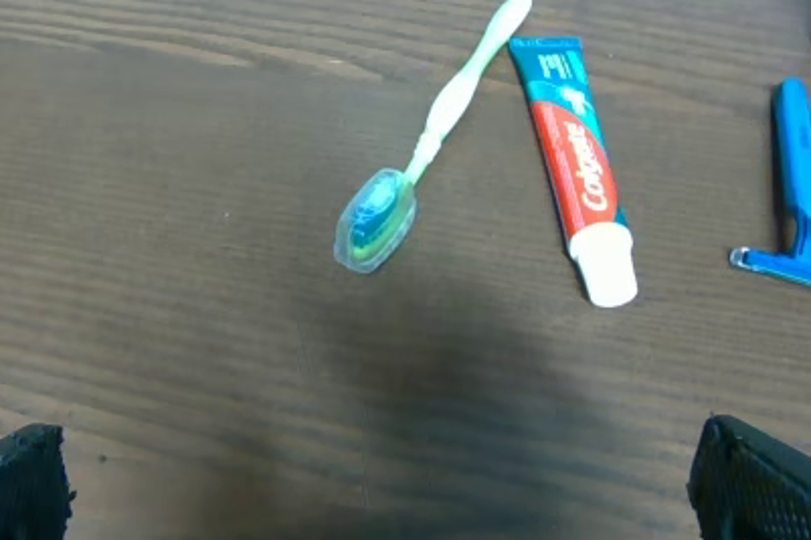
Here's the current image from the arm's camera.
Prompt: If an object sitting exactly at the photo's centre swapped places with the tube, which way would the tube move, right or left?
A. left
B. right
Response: A

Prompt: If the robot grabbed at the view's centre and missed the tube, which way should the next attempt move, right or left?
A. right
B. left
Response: A

